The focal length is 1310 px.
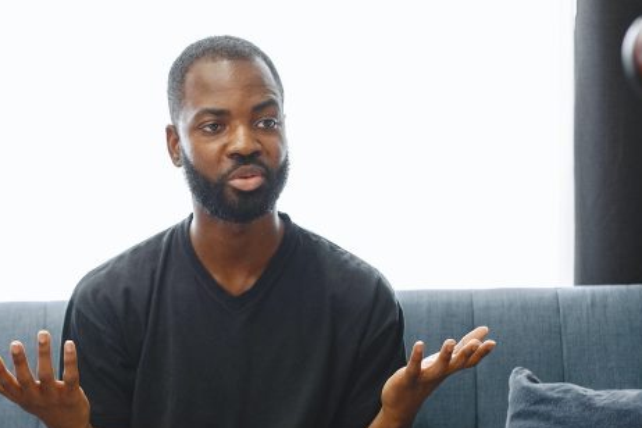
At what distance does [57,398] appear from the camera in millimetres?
1810

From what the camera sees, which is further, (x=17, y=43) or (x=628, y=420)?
(x=17, y=43)

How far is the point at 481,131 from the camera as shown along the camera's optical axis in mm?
2826

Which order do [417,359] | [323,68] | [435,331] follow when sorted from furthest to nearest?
1. [323,68]
2. [435,331]
3. [417,359]

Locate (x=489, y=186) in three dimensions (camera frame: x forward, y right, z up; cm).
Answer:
(281, 36, 6)

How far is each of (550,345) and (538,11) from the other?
2.71 ft

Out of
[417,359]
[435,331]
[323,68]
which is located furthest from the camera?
[323,68]

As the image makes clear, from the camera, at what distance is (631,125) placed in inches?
103

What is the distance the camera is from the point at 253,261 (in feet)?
7.30

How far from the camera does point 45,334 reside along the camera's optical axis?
173 cm

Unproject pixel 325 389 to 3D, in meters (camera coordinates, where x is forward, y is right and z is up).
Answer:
(2.13, 0.01, -0.29)

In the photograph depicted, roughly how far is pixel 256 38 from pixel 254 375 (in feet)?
3.35

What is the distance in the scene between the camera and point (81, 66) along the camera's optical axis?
294 cm

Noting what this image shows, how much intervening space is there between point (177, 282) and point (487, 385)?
59 cm

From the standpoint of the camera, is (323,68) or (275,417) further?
(323,68)

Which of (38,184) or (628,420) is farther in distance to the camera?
(38,184)

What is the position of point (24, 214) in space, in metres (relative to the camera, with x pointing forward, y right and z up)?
(2.91, -0.67, 0.00)

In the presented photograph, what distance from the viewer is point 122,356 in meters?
2.13

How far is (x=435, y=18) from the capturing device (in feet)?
9.42

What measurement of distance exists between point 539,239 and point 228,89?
93 centimetres

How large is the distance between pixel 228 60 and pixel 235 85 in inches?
2.1

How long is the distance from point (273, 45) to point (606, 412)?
120cm

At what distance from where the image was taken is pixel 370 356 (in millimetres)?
2161
